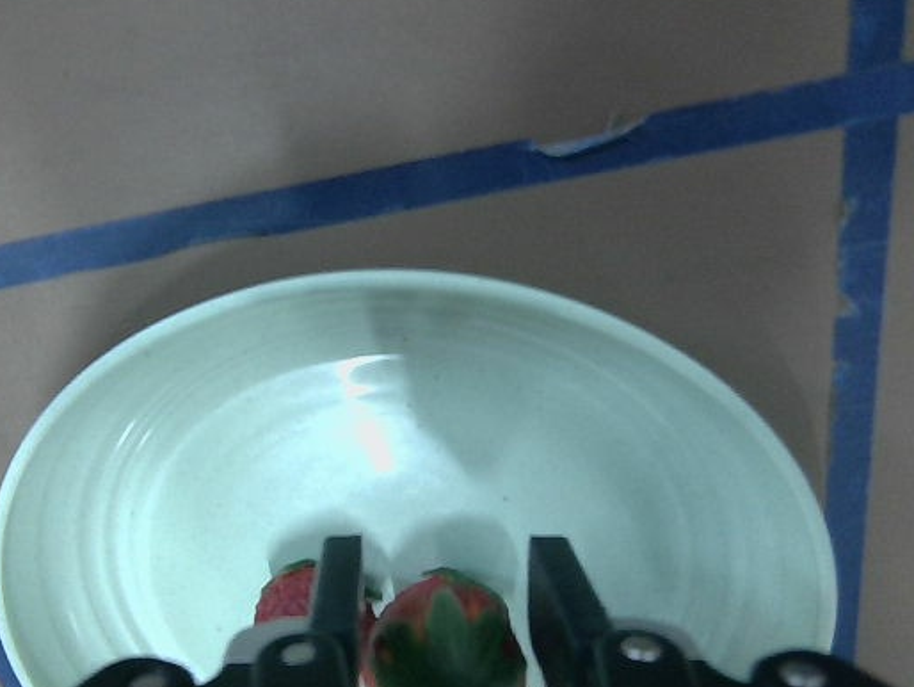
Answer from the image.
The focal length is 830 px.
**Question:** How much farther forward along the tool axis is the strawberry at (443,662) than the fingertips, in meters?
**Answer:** 0.011

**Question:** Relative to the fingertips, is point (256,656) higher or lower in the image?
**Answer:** Lower.

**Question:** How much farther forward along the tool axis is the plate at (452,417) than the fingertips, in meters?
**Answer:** 0.031

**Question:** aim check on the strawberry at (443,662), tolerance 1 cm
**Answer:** No.

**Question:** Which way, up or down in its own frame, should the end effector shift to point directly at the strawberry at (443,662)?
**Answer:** down

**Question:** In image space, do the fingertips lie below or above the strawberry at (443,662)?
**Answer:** Above.

